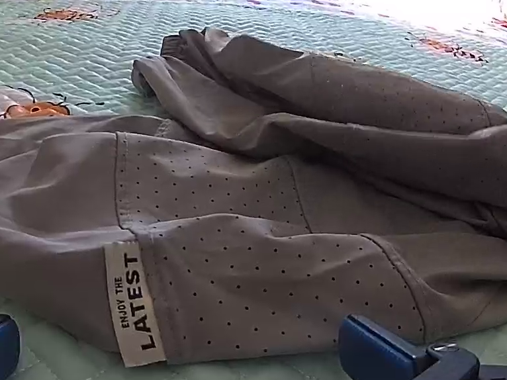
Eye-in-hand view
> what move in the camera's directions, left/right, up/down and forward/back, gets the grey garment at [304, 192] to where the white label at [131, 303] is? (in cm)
Left 7.2 cm, then down 3.5 cm, then back 7.2 cm
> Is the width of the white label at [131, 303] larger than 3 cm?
No
